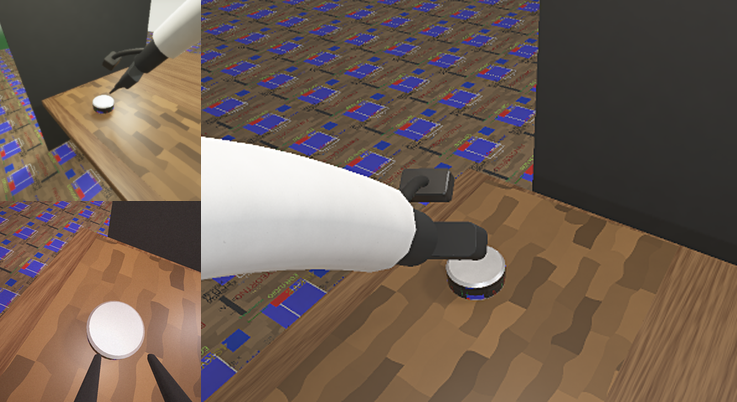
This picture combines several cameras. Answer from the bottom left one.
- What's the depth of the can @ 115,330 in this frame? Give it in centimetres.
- It's 16.9 cm away.
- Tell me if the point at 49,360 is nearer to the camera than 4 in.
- no
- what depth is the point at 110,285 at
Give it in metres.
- Close to 0.247 m.
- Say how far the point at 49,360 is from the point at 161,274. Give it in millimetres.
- Just about 275 mm.
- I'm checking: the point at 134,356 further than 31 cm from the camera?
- no
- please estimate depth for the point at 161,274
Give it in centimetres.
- Depth: 27.4 cm.
